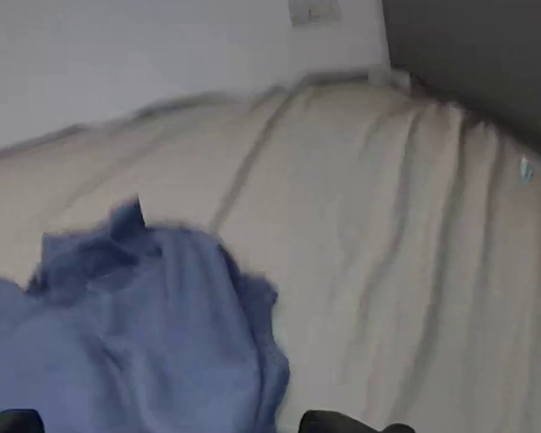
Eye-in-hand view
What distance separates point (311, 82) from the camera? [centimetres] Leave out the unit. 120.3
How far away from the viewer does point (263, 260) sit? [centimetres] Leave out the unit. 38.1
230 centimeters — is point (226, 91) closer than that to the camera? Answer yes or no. yes
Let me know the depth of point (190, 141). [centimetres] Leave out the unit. 77.3
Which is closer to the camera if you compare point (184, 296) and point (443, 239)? point (184, 296)
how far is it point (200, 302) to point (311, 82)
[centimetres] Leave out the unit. 105.8
